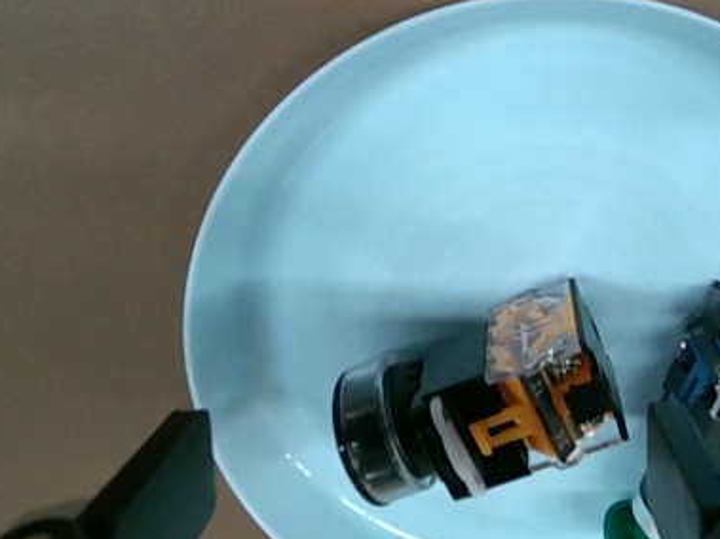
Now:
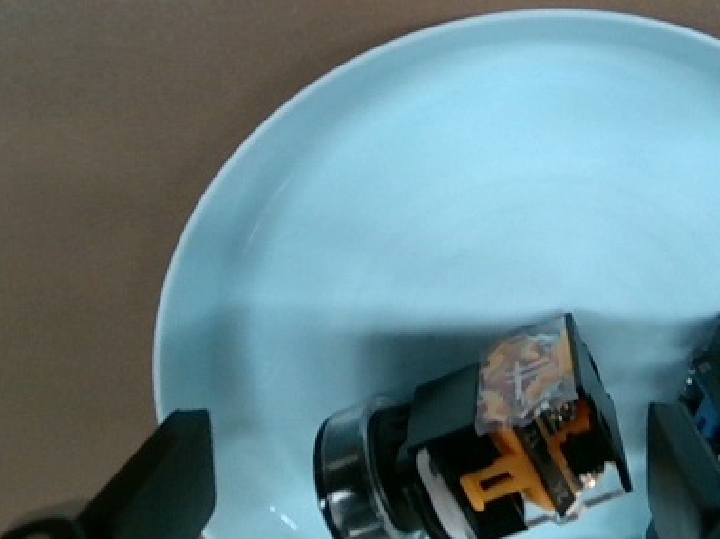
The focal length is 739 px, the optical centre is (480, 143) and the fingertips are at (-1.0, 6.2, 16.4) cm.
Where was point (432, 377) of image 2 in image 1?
[443, 335]
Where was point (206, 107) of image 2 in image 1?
[235, 79]
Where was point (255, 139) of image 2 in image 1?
[283, 108]
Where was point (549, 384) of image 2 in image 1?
[554, 340]
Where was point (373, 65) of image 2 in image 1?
[393, 41]
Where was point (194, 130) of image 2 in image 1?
[223, 101]
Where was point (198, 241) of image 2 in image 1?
[225, 210]
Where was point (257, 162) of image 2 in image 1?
[284, 130]
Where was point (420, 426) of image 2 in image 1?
[433, 376]
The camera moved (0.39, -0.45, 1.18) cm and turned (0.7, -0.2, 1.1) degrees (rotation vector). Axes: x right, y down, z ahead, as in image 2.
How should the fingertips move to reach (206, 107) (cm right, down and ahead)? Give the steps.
Same point in image 1: (235, 79)
Lens distortion: small
Corrected for the turn = (235, 79) rotated by (-0.7, 0.2, -1.1) degrees = (237, 93)
Shift in x = 237 - 206 = 31 px
Pixels from centre = 237 - 480 = -243 px
Depth = (focal length * move right - pixels from centre * move ahead) / shift = (739 * 0.39 - (-243) * 1.18) / 31 = (288.21 - (-286.74)) / 31 = 574.95 / 31 = 18.5 cm
Right of the camera = (x - centre x) * depth / focal length = (206 - 480) * 18.5 / 739 = -6.9 cm
Down from the camera = (y - centre y) * depth / focal length = (107 - 143) * 18.5 / 739 = -0.9 cm
Offset = (right, down, depth) - fingertips = (-6.9, -0.9, 18.5) - (-1.0, 6.2, 16.4) = (-5.9, -7.1, 2.1) cm
If I closed now, would that point be between the fingertips? no
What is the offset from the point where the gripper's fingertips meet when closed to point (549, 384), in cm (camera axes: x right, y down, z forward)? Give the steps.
Same point in image 1: (554, 340)
Lens distortion: small
Corrected for the turn = (554, 340) rotated by (-0.7, 0.2, -1.1) degrees = (561, 348)
Shift in y = 348 - 384 = -36 px
Pixels from centre = 348 - 143 = 205 px
Depth = (focal length * move down - pixels from centre * move ahead) / shift = (739 * (-0.45) - 205 * 1.18) / (-36) = (-332.55 - 241.9) / (-36) = -574.45 / (-36) = 16.0 cm
Right of the camera = (x - centre x) * depth / focal length = (549 - 480) * 16.0 / 739 = 1.5 cm
Down from the camera = (y - centre y) * depth / focal length = (384 - 143) * 16.0 / 739 = 5.2 cm
Offset = (right, down, depth) - fingertips = (1.5, 5.2, 16.0) - (-1.0, 6.2, 16.4) = (2.5, -1.0, -0.4) cm
If I closed now, would that point be between the fingertips? maybe
